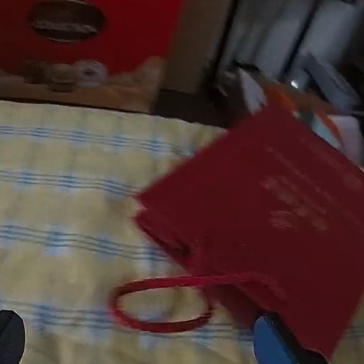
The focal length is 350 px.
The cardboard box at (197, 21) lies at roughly 22.3 inches from the camera.
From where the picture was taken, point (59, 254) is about 7.3 inches away.
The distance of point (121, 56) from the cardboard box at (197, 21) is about 6.3 inches.
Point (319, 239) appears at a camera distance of 8.3 inches.
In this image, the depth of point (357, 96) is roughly 33.3 inches.
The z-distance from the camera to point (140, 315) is 6.8 inches.
